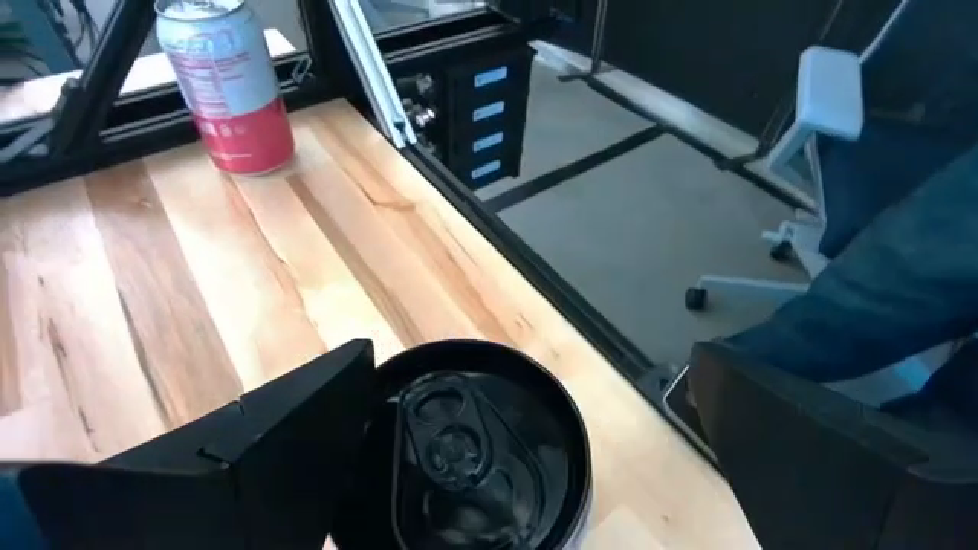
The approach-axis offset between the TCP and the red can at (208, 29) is 254 mm.
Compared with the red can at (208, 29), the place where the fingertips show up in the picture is lower.
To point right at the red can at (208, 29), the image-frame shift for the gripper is up.
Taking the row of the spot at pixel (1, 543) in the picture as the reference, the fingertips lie above it.
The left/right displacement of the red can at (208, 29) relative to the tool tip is 193 mm left.
